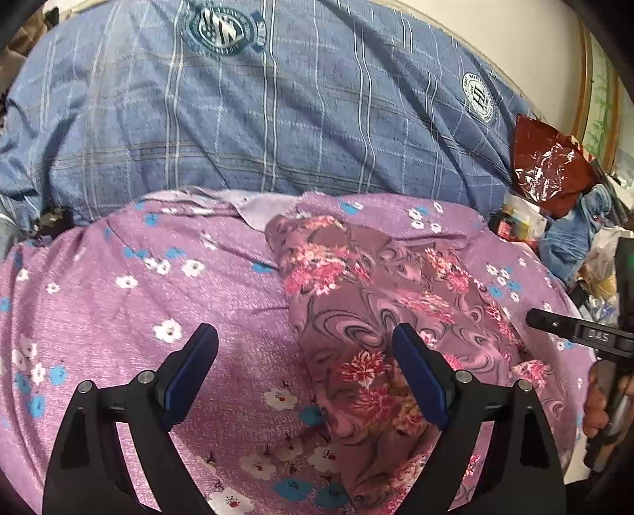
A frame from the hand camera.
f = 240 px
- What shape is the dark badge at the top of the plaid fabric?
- Roughly round
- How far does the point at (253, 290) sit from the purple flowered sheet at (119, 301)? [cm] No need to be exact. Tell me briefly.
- approx 13 cm
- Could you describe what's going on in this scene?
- Black gripper jaws reach towards a pile of rumpled fabrics, with a purple flowered cloth in front and a blue plaid one behind it. On the right there is a clutter of packets and cloth, and a hand is holding a black device.
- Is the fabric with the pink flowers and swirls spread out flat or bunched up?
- It is loosely bunched up and wrinkled.
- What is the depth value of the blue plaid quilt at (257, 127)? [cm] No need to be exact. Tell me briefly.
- Approximately 29 cm.
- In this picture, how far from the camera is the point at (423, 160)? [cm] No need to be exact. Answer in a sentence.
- That's 36 cm.
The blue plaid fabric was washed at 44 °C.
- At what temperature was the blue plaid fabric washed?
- 44 °C
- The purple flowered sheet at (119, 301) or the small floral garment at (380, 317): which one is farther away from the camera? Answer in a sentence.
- The purple flowered sheet is deeper.
